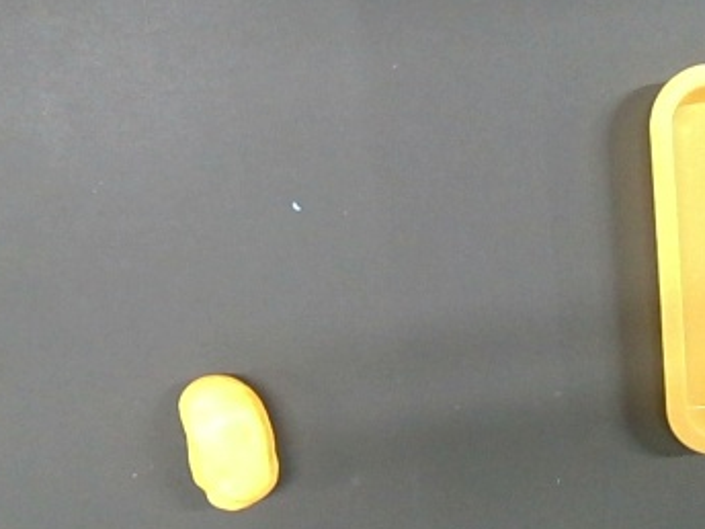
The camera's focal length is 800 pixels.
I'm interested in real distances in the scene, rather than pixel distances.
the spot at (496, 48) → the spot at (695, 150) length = 0.153 m.
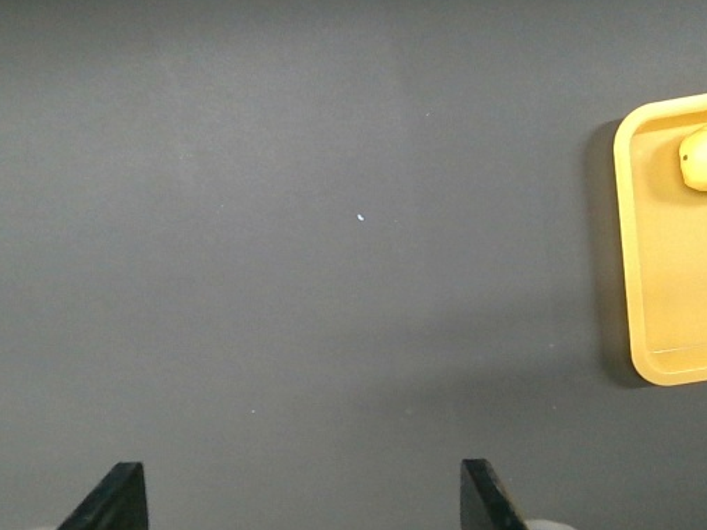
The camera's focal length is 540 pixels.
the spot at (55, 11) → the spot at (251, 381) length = 0.401 m.
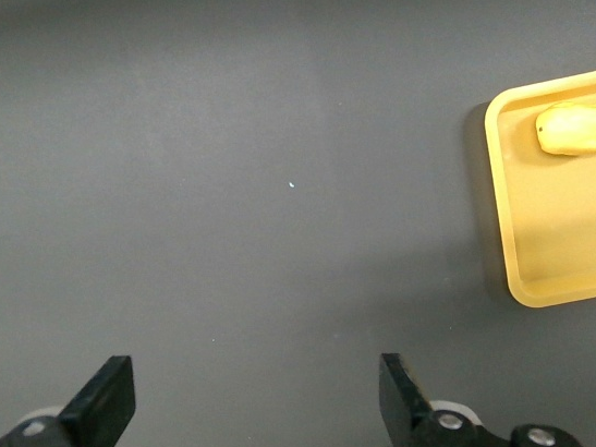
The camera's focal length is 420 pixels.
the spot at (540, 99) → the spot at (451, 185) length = 0.140 m.
